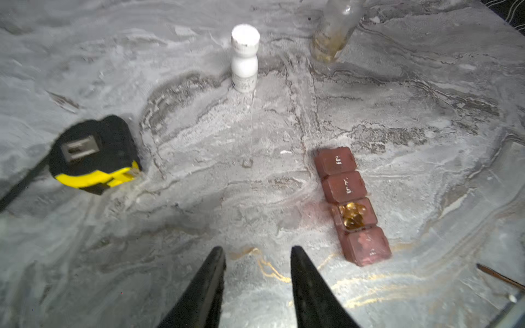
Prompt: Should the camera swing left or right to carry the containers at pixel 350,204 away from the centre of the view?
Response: left

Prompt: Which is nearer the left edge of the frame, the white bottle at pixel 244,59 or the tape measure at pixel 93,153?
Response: the tape measure

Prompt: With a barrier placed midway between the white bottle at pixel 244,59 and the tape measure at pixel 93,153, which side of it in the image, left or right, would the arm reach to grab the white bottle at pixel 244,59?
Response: right

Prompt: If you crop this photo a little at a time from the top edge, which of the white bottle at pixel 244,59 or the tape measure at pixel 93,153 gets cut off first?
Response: the white bottle

